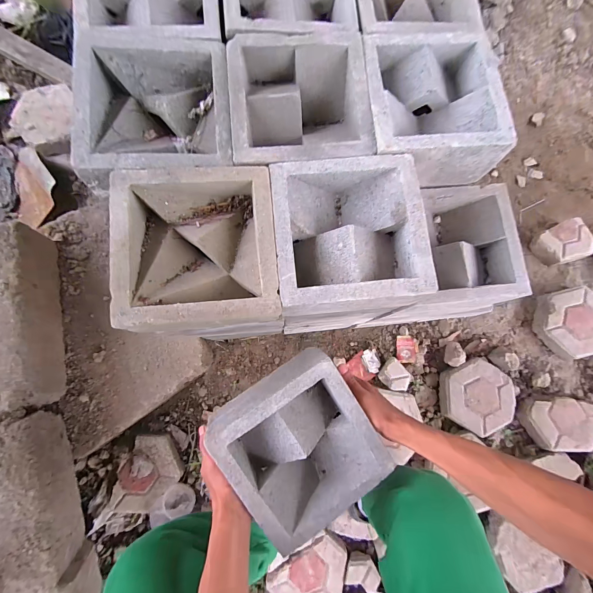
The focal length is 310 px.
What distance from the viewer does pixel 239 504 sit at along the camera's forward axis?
1.329 feet

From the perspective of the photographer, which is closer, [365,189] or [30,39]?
[365,189]

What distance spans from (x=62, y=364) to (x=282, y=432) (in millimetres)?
644

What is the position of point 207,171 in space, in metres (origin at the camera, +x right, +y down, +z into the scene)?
(-0.116, -0.162, 0.408)

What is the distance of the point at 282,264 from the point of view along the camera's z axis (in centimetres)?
39.8

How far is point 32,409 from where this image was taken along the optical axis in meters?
0.670

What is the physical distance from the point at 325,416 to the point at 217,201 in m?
0.352

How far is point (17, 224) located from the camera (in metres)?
0.711

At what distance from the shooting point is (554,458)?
34.88 inches

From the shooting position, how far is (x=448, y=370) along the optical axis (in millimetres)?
945

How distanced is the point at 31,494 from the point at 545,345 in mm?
1344

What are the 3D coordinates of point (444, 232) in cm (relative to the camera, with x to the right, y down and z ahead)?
(27.4, -11.8, 58.1)

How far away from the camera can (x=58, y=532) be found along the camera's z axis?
2.151 feet

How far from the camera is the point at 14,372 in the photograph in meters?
0.639

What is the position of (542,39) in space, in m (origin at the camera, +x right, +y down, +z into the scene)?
(0.872, -0.914, 1.118)

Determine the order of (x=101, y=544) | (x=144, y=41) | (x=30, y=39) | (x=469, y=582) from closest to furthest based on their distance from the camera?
(x=469, y=582) → (x=144, y=41) → (x=101, y=544) → (x=30, y=39)

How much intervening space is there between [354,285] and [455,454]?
243 millimetres

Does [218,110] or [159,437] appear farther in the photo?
[159,437]

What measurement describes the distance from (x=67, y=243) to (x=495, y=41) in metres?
1.514

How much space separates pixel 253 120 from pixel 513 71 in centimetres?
118.3

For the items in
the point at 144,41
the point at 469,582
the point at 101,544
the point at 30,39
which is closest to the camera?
the point at 469,582

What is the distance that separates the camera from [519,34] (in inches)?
43.86
